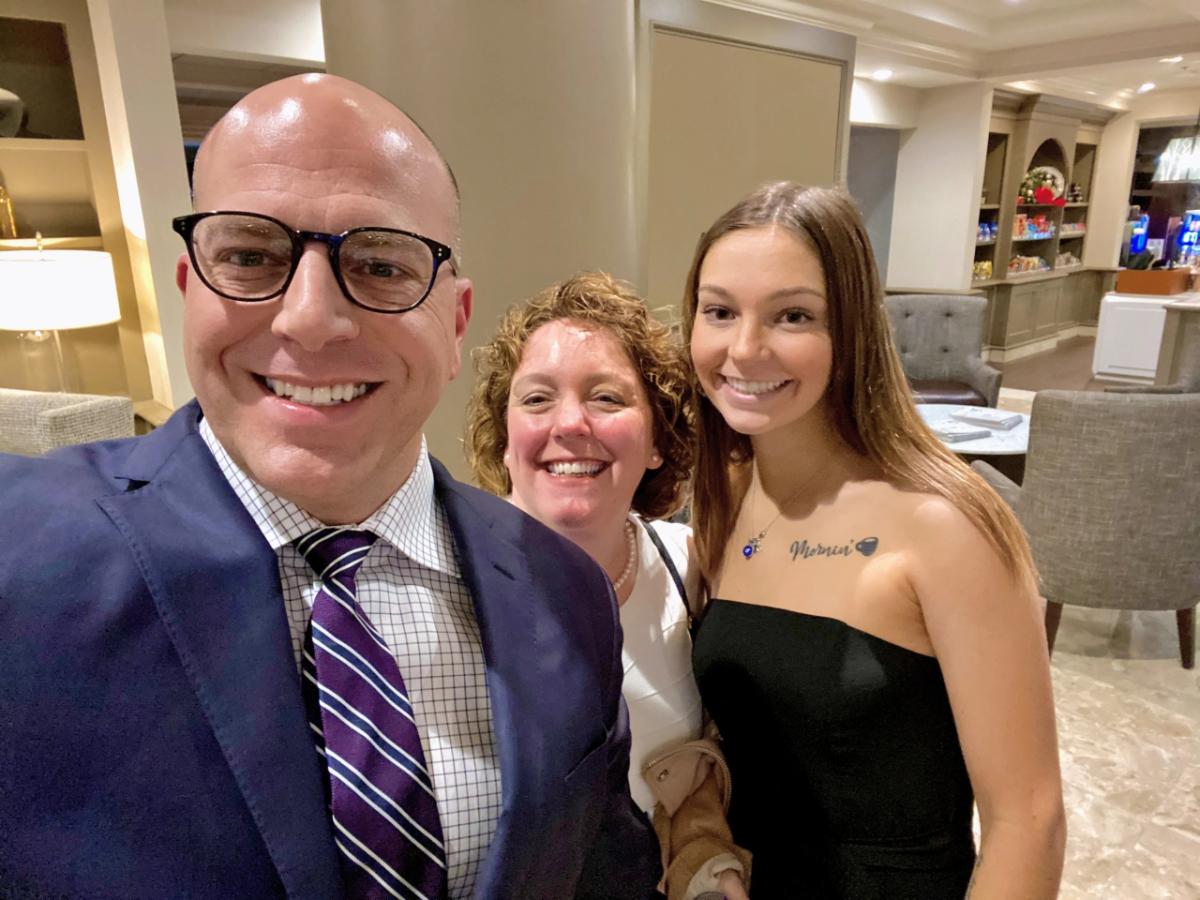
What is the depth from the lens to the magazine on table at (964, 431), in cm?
361.7
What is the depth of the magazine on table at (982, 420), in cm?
386.5
